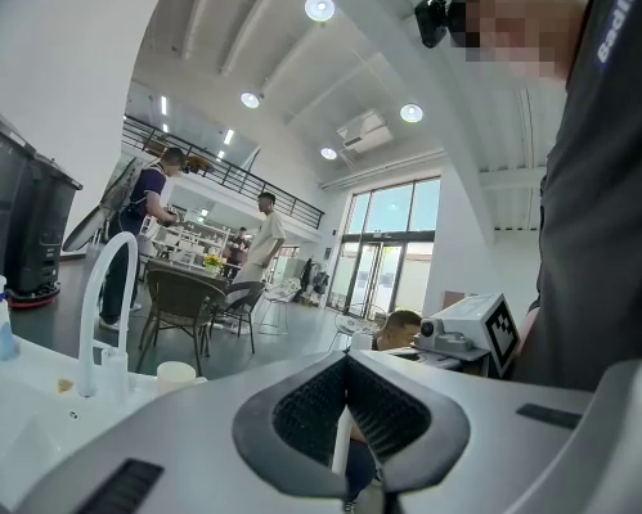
Query: quick check: point (x=360, y=82) or point (x=197, y=99) closer to cam?
Result: point (x=360, y=82)
Query: Verify: point (x=237, y=195) has smaller depth from the camera than point (x=348, y=162). (yes/no)
Result: yes
Query: Taking 10 metres as the threshold, is point (x=281, y=112) beyond it from the camera? (yes/no)
Result: no
Query: I'd like the distance from the camera to point (x=439, y=127). Give it in metres.
Result: around 1.30 metres
